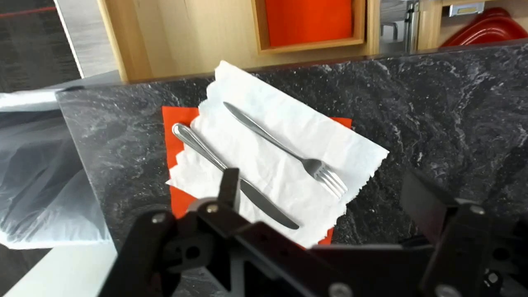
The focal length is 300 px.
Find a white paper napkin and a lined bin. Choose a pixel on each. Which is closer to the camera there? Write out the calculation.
White paper napkin: at (363, 154), depth ≈ 39.6 cm
Lined bin: at (45, 165), depth ≈ 85.6 cm
Depths: 39.6 < 85.6
Closer to the camera: white paper napkin
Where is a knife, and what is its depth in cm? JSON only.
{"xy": [264, 202], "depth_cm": 44.1}
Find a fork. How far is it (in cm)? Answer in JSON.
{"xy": [315, 167], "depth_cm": 41.1}
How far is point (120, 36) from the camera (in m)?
0.45
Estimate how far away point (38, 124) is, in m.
0.86
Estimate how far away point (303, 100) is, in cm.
37.8
